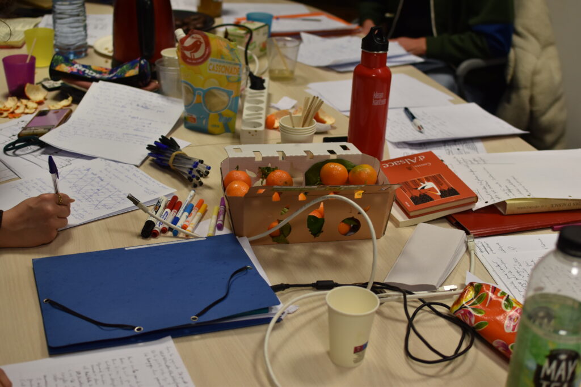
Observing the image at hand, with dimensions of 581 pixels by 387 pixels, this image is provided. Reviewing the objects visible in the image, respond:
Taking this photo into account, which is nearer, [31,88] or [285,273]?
[285,273]

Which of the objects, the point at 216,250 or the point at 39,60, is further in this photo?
the point at 39,60

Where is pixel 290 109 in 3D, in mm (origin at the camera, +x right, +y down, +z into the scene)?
(1, -238, 1479)

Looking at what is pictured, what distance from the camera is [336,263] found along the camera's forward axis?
897 millimetres

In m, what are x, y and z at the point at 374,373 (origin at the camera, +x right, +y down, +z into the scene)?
(0.11, 0.24, 0.69)

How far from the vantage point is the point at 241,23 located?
6.05 ft

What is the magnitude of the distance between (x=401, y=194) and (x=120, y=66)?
956 millimetres

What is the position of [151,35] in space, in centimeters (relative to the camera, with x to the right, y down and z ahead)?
(-41, -46, 154)

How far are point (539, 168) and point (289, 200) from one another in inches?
25.0

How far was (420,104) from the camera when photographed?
5.22ft

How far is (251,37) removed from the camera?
64.4 inches

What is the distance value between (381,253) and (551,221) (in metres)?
0.36

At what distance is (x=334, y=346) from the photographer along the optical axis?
684mm

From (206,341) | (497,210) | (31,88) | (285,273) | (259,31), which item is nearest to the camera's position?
(206,341)

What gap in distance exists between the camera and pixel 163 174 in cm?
115

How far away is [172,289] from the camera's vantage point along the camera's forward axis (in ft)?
2.59

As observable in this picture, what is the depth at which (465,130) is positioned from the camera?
1400 mm

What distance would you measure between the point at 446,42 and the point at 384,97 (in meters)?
1.21

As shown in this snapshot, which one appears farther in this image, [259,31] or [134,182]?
[259,31]

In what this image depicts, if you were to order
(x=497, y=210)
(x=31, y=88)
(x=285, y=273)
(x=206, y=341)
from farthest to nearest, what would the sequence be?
1. (x=31, y=88)
2. (x=497, y=210)
3. (x=285, y=273)
4. (x=206, y=341)

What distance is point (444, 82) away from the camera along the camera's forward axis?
6.83 ft

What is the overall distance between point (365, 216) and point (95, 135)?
77cm

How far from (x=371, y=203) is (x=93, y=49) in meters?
1.38
